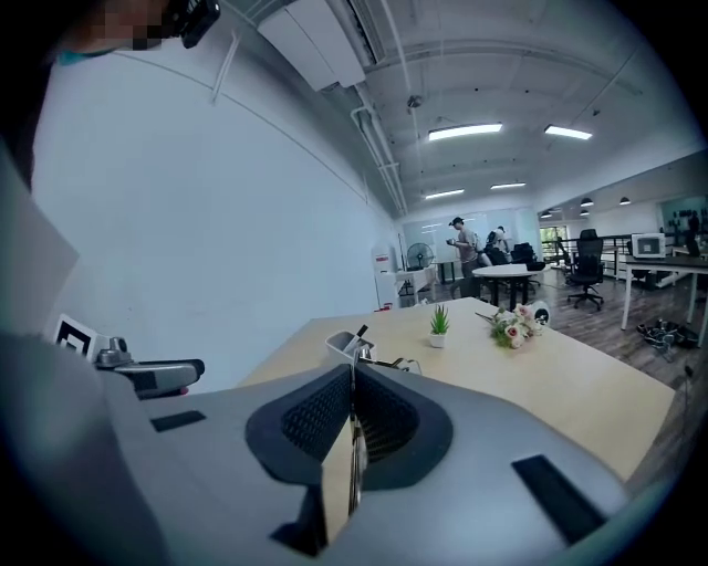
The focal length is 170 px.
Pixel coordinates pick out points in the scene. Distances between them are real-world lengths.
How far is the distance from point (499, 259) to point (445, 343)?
3964 millimetres

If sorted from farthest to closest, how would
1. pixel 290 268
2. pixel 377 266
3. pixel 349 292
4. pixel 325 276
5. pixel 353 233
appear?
pixel 377 266
pixel 353 233
pixel 349 292
pixel 325 276
pixel 290 268

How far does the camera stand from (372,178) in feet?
11.78

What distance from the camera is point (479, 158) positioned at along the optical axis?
3.31 metres

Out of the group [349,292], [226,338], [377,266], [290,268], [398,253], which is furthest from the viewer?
[398,253]

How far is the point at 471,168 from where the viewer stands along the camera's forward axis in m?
3.82

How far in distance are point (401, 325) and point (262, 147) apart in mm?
1320

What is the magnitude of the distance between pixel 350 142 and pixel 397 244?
305.4 cm

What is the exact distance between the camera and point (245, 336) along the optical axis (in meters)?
0.66

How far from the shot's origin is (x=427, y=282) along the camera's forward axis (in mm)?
3442

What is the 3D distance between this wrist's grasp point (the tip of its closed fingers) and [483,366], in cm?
42.9

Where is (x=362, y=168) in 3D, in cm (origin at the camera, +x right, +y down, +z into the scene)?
(20.0, -231.2, 300.7)

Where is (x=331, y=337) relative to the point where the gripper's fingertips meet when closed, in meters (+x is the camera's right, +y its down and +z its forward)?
(-0.056, 0.113, 0.377)

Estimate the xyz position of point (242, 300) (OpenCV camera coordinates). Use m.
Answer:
(-0.501, 0.082, 0.683)

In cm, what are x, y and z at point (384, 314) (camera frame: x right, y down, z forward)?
(17.7, 17.9, 90.8)

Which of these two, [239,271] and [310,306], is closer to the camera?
[239,271]

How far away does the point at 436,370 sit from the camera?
1.208 feet

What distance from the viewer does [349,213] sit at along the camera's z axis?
2.02m

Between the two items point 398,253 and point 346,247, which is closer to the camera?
point 346,247

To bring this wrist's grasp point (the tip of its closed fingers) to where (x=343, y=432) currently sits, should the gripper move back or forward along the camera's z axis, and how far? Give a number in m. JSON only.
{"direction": "forward", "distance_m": 0.136}

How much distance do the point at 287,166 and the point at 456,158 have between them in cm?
480.7

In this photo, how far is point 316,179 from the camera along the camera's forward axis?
140.9 cm

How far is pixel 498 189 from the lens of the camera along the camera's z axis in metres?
3.80

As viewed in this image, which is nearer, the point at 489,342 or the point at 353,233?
the point at 489,342

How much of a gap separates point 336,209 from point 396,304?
1.80 metres

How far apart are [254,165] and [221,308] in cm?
81.6

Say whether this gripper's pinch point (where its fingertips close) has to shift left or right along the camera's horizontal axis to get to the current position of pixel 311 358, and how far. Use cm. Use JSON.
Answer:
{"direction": "left", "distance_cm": 13.6}
